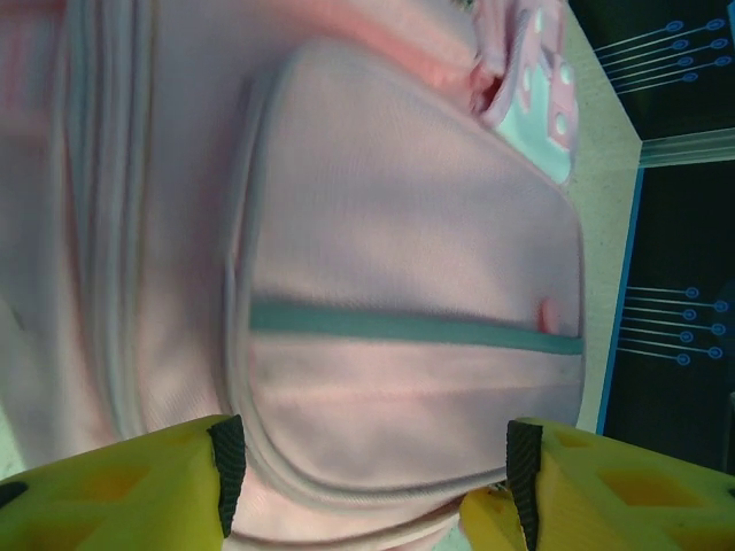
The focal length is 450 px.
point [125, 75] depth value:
5 in
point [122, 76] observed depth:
5 in
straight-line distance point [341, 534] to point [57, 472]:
5 in
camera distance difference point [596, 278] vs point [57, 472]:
23 in
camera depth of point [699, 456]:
26 in
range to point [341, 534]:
7 in
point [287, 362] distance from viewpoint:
6 in
